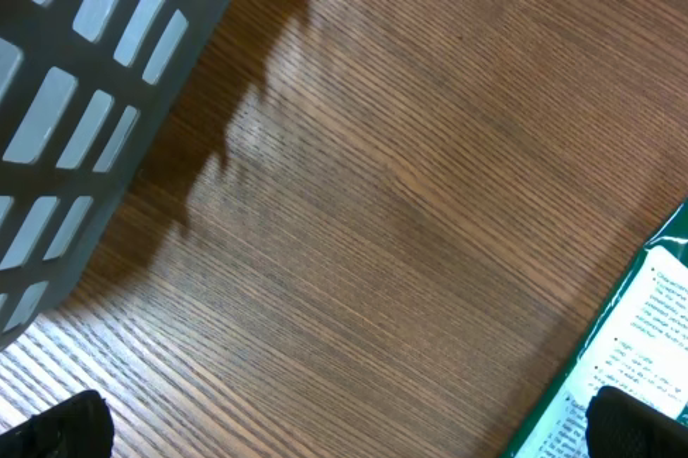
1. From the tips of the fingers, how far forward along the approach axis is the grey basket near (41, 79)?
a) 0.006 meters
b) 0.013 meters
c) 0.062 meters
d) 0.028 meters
c)
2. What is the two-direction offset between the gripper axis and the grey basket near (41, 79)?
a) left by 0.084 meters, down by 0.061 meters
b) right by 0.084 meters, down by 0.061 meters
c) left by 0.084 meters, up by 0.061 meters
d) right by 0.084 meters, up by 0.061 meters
c)
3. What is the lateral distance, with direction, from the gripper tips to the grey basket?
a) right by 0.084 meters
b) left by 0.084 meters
b)
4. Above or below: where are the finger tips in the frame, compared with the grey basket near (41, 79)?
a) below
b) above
a)
